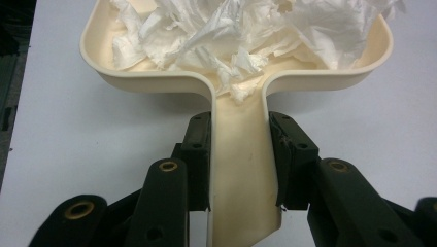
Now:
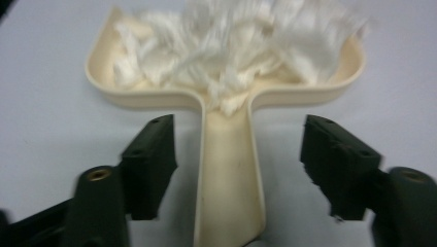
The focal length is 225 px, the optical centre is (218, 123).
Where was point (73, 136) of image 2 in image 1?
[132, 131]
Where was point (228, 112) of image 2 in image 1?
[239, 98]
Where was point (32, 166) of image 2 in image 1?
[111, 155]
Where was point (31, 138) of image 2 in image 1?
[101, 137]
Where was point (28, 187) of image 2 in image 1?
[115, 169]
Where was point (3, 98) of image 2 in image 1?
[64, 112]
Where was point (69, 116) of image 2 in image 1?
[123, 118]
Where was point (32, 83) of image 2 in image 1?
[82, 98]
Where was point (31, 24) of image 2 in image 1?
[56, 49]
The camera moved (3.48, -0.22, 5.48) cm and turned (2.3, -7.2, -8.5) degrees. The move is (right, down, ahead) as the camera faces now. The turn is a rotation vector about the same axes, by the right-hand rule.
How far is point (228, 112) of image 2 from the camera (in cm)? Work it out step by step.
Same point in image 1: (239, 98)
Lens distortion: small
With the camera's turn undone = (239, 98) rotated by (-2.3, 7.2, 8.5) degrees = (271, 112)
Disparity in x = 271 − 228 = 43 px
Pixels from centre = 271 − 218 = 53 px
Depth = (focal length × move right − pixels from centre × move ahead) / disparity = (225 × 3.48 − 53 × 5.48) / 43 = (783 − 290.44) / 43 = 492.56 / 43 = 11.5 cm
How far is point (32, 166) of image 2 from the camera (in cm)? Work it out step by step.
Same point in image 1: (111, 155)
Lens distortion: small
With the camera's turn undone = (111, 155) rotated by (-2.3, 7.2, 8.5) degrees = (139, 149)
Disparity in x = 139 − 32 = 107 px
Pixels from centre = 139 − 218 = -79 px
Depth = (focal length × move right − pixels from centre × move ahead) / disparity = (225 × 3.48 − (-79) × 5.48) / 107 = (783 − (-432.92)) / 107 = 1215.92 / 107 = 11.4 cm
